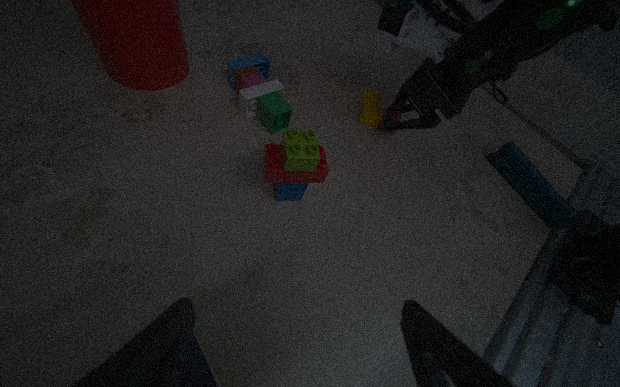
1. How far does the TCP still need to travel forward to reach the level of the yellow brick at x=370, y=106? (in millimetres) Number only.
306
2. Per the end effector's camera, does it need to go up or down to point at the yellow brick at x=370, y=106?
up
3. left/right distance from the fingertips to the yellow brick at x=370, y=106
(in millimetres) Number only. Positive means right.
+111
